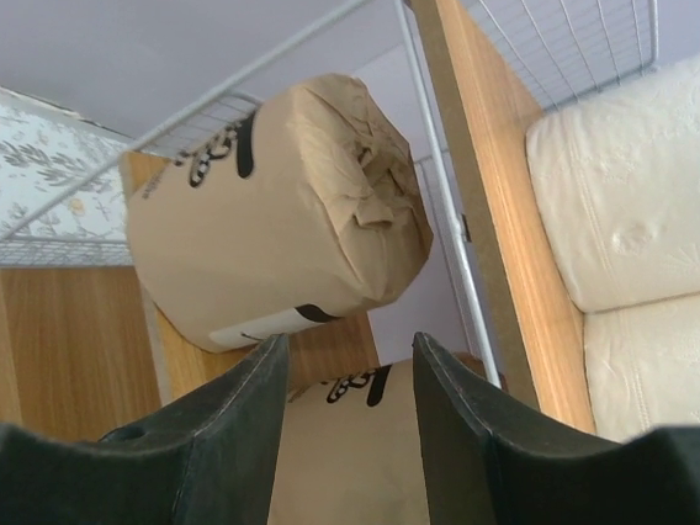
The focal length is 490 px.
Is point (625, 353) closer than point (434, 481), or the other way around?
point (434, 481)

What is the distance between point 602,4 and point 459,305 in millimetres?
218

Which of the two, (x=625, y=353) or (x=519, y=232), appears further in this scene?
(x=625, y=353)

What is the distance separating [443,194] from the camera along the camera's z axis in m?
0.162

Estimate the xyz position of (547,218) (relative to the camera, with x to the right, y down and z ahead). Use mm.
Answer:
(90, -20, 219)

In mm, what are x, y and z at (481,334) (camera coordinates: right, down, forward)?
(42, 23, 154)

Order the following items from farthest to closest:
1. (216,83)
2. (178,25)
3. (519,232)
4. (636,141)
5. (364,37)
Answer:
(216,83), (364,37), (178,25), (636,141), (519,232)

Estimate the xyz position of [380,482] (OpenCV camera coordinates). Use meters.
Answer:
(0.014, 0.099, 0.213)

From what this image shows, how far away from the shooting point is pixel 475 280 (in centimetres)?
16.0

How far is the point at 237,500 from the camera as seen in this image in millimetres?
83

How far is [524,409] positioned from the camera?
86mm

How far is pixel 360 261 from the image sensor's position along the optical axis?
7.59 inches

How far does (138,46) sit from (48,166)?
14.5 centimetres

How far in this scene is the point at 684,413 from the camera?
0.191 meters

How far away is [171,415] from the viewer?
0.083 meters

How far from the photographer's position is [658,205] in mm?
197

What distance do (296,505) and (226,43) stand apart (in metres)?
0.410

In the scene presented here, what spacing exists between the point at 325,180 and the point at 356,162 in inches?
0.92

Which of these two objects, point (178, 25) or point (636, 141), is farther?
point (178, 25)

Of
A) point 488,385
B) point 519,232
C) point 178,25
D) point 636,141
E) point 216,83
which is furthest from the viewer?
point 216,83

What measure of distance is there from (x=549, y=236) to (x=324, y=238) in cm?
10.6

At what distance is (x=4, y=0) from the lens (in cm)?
37.6

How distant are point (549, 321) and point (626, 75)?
0.677ft
